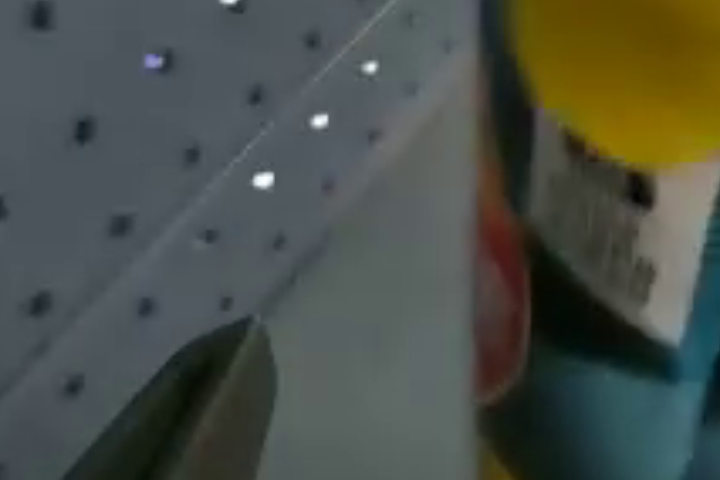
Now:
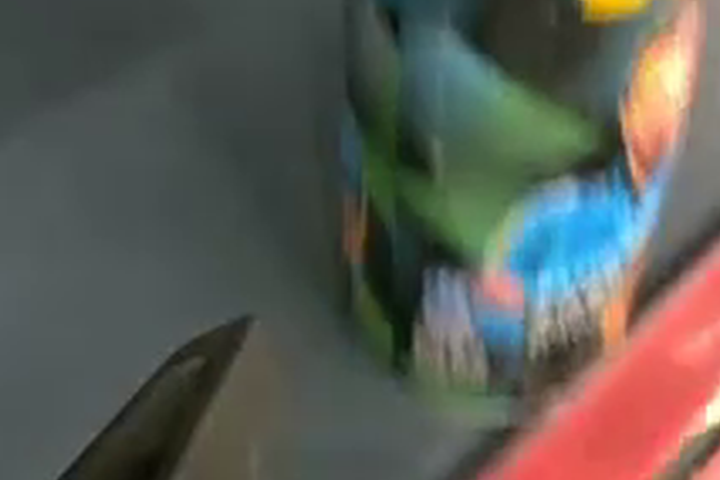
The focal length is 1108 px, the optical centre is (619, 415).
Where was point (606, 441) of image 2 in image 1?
out of view
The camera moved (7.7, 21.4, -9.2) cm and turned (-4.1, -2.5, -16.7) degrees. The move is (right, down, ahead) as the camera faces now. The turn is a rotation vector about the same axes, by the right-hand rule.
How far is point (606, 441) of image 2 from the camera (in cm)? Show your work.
In image 1: out of view, so can't triangulate
Depth ≈ 26.5 cm
